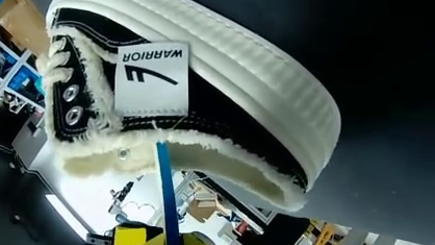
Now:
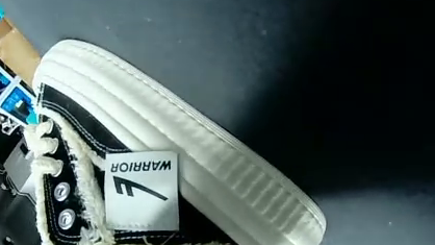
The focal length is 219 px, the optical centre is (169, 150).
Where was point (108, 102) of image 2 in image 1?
[123, 5]
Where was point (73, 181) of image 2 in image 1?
[82, 82]
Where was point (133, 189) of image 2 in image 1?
[144, 75]
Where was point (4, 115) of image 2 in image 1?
[11, 93]
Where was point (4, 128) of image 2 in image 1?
[12, 107]
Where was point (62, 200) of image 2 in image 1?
[71, 100]
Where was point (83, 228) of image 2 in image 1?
[91, 119]
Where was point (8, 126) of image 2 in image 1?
[16, 105]
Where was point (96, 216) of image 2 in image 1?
[104, 105]
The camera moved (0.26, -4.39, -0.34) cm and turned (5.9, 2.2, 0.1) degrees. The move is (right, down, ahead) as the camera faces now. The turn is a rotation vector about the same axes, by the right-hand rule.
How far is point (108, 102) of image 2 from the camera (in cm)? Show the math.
In image 1: (123, 5)
Lens distortion: too large to triangulate
Estimated depth ≈ 11.0 cm
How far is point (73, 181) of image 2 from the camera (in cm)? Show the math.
In image 1: (82, 82)
Lens distortion: too large to triangulate
Estimated depth ≈ 11.4 cm
